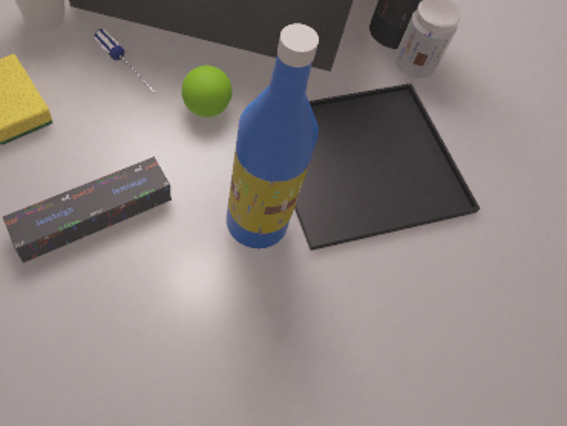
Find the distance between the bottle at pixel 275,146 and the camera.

52.6 cm

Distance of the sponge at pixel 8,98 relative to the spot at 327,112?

41.9 cm

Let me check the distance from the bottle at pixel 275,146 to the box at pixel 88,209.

25.1 cm

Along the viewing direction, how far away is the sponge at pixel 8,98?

71.0 cm

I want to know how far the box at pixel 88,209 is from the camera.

64.6 cm

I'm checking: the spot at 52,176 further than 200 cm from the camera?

no

